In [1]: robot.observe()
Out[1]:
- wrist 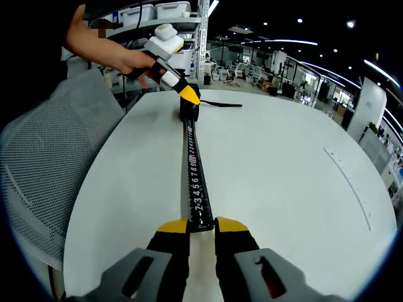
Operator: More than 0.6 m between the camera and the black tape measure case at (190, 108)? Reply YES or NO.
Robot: NO.
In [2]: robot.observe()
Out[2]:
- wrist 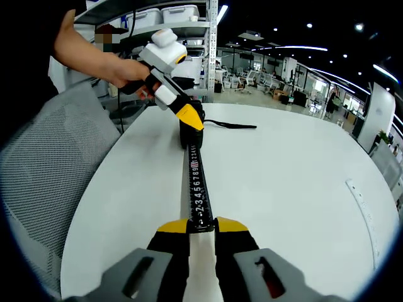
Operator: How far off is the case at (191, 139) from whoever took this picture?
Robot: 0.25 m.
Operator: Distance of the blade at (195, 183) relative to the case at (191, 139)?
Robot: 0.11 m.
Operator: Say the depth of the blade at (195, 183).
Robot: 0.16 m.
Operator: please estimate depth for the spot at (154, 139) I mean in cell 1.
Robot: 0.26 m.
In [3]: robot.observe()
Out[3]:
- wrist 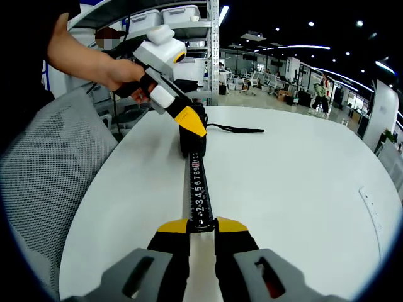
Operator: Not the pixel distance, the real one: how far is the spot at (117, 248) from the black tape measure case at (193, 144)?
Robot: 0.20 m.
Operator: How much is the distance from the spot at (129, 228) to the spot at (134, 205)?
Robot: 0.04 m.
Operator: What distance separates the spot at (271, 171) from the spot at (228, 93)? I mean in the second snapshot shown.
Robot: 4.32 m.
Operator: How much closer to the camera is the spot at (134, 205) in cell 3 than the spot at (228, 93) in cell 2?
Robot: 3.80 m.
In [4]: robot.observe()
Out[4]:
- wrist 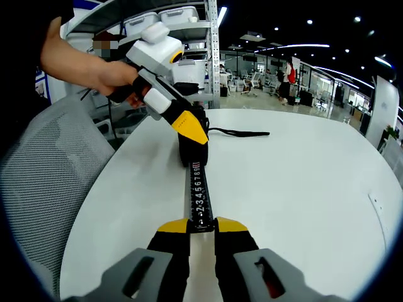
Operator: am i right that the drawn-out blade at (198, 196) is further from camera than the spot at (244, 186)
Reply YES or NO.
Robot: NO.
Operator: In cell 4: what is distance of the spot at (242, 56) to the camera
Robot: 4.48 m.
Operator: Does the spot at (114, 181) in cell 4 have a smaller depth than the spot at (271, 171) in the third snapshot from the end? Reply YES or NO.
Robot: YES.
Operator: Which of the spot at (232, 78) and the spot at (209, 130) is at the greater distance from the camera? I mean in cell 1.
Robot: The spot at (232, 78).
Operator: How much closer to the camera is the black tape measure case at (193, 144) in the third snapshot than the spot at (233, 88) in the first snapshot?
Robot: 3.50 m.
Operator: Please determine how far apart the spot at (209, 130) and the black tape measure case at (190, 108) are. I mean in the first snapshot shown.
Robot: 0.07 m.
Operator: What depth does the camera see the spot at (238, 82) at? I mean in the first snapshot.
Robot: 4.56 m.
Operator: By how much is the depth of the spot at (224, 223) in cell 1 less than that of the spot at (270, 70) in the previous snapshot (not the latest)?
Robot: 4.45 m.
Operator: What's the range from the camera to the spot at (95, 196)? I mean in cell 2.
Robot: 0.16 m.
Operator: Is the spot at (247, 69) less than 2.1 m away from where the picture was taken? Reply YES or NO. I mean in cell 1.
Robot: NO.
